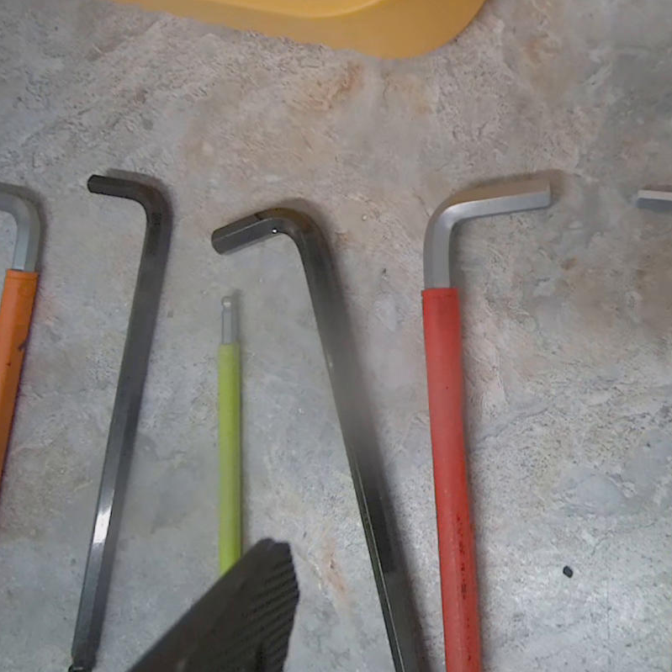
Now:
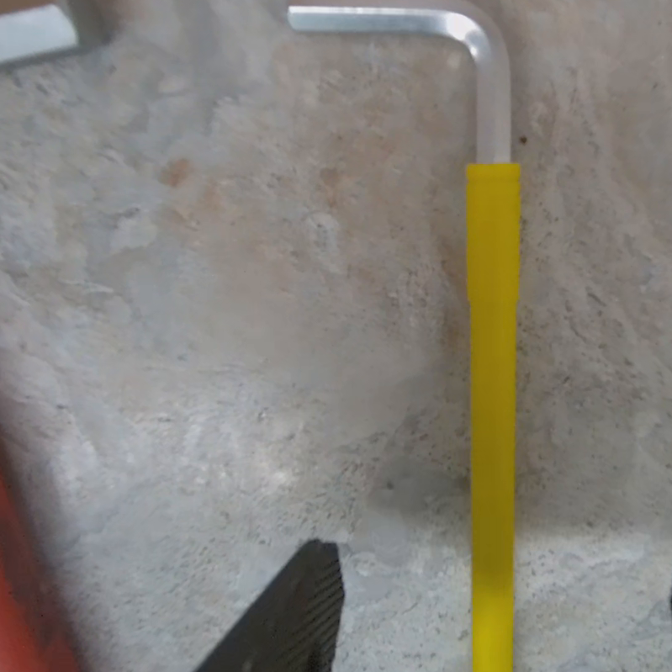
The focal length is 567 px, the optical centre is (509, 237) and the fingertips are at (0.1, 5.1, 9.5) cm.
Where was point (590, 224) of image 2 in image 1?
out of view
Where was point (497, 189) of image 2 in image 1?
out of view
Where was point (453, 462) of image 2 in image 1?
out of view
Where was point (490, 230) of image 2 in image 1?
out of view
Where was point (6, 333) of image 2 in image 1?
[479, 327]
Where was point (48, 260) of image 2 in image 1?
[505, 296]
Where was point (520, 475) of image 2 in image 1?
out of view
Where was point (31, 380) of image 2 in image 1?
[484, 351]
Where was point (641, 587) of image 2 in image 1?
out of view
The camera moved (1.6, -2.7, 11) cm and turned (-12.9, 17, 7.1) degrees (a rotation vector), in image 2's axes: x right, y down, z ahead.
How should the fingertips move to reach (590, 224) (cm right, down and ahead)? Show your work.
Match in image 1: out of view, so can't triangulate
Depth ~ 10.8 cm
Right of the camera = (x - centre x) * depth / focal length = (590 - 509) * 10.8 / 567 = 1.5 cm
Down from the camera = (y - centre y) * depth / focal length = (224 - 237) * 10.8 / 567 = -0.2 cm
Offset = (right, down, depth) - fingertips = (1.5, -0.2, 10.8) - (0.1, 5.1, 9.5) = (1.4, -5.3, 1.3) cm
Between the fingers? no
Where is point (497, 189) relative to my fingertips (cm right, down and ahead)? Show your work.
Match in image 1: out of view, so can't triangulate
Depth ~ 9.8 cm
Right of the camera = (x - centre x) * depth / focal length = (497 - 509) * 9.8 / 567 = -0.2 cm
Down from the camera = (y - centre y) * depth / focal length = (189 - 237) * 9.8 / 567 = -0.8 cm
Offset = (right, down, depth) - fingertips = (-0.2, -0.8, 9.8) - (0.1, 5.1, 9.5) = (-0.3, -5.9, 0.3) cm
Between the fingers? no
